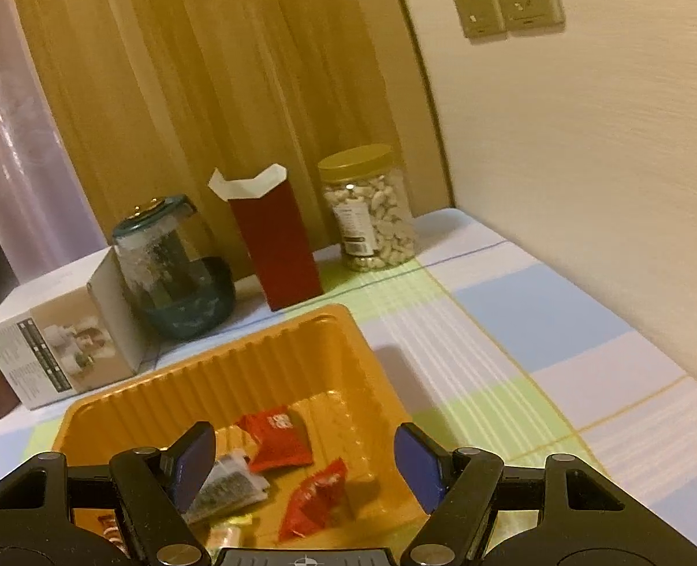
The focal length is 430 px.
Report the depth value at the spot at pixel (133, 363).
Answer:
About 18.5 in.
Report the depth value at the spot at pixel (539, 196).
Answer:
About 16.9 in.
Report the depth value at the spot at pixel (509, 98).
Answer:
About 16.1 in.
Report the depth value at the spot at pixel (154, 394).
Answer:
About 13.1 in.
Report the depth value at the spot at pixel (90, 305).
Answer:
About 16.6 in.
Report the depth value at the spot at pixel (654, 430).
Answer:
About 9.1 in.
